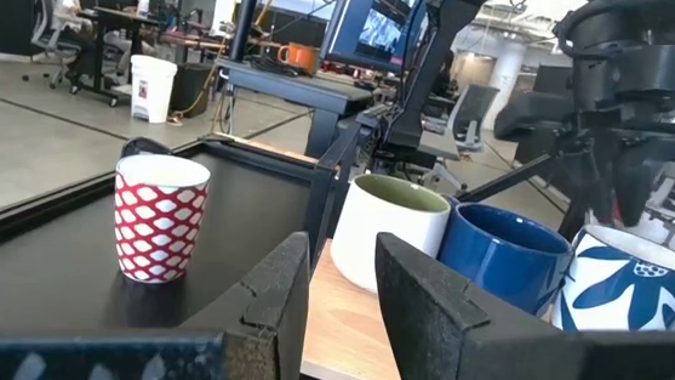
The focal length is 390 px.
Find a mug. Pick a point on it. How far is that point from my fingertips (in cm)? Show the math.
Where the fingertips would meet: pixel (343, 248), depth ≈ 11.0 cm
Mug: pixel (502, 249), depth ≈ 32.5 cm
Ahead = object depth - fingertip depth = 32.5 - 11.0 = 21.5 cm
Right of the fingertips ≈ 15.2 cm
Down from the fingertips ≈ 3.9 cm
Total distance = sqrt(ahead^2 + right^2 + down^2) = sqrt(21.5^2 + 15.2^2 + 3.9^2) = 26.6 cm
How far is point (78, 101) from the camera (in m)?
3.99
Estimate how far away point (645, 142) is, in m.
0.33
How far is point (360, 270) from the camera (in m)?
0.36
